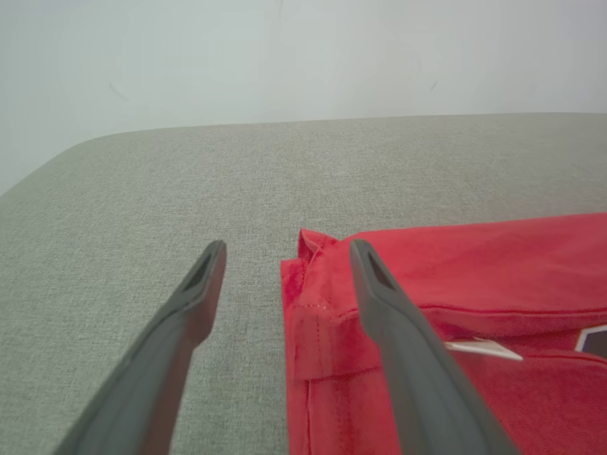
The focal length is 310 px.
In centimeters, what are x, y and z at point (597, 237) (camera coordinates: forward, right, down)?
(17.9, 16.9, 0.6)

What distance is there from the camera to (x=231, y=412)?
13.8 centimetres

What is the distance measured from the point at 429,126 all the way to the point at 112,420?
39.8cm

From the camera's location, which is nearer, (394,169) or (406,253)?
(406,253)

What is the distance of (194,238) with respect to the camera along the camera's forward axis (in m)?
0.221

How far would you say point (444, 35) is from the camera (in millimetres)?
540

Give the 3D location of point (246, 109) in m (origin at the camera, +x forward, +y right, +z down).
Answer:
(0.595, -0.111, -0.227)

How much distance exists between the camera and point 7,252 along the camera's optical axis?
22.3 cm

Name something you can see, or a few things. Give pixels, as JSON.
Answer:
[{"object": "red hem", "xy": [316, 304]}]

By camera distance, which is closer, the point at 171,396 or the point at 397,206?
the point at 171,396

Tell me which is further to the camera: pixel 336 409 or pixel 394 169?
pixel 394 169

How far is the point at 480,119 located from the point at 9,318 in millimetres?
485

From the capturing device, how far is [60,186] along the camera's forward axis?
12.03 inches

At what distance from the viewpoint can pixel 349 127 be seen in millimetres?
377

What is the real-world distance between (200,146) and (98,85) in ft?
1.213

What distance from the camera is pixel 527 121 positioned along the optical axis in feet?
1.213

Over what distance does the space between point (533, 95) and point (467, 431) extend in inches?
28.94

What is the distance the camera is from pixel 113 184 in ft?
0.959
